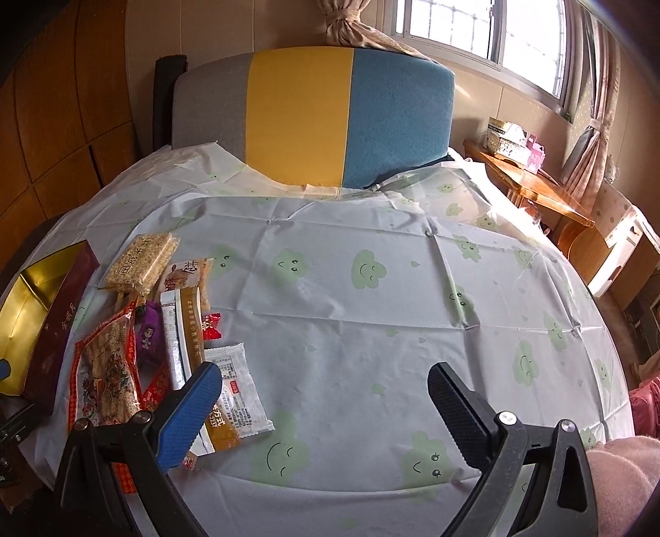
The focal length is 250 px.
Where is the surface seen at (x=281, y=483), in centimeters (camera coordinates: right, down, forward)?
(-3.3, 15.1, 15.2)

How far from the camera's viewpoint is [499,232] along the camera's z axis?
0.437m

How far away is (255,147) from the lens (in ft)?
2.691

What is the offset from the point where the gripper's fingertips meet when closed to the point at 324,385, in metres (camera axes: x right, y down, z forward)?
(-0.001, 0.050, 0.086)

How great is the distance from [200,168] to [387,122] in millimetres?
635

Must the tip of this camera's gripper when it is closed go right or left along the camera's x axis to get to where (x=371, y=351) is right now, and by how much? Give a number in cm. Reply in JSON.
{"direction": "right", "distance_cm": 4.6}

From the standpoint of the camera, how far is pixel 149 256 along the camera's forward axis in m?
0.258

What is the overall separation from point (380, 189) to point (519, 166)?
2.181ft

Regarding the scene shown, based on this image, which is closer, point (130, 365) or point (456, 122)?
point (130, 365)

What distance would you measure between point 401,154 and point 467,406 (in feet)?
2.986

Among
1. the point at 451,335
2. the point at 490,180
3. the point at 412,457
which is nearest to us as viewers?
the point at 412,457

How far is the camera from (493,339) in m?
0.248

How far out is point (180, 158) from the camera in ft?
2.116

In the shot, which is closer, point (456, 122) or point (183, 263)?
point (183, 263)

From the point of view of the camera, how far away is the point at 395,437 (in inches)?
7.19

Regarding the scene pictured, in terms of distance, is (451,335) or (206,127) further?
(206,127)

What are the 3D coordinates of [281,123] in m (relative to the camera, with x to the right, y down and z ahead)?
(-0.152, -0.590, 0.760)

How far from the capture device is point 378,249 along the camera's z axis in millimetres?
344

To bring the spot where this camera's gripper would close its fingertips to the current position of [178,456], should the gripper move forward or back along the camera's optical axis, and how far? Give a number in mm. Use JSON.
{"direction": "back", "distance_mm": 69}

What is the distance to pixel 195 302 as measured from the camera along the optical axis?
0.236 metres

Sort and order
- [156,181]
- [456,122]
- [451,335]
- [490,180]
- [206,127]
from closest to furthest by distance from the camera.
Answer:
[451,335], [156,181], [490,180], [206,127], [456,122]

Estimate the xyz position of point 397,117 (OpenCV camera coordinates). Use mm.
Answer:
(252, -592, 706)

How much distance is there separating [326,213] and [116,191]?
649 millimetres

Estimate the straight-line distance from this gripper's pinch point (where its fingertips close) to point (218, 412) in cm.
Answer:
10.4

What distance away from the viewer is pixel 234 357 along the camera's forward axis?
0.720 feet

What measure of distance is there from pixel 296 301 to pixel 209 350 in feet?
0.357

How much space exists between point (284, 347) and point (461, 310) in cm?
21.3
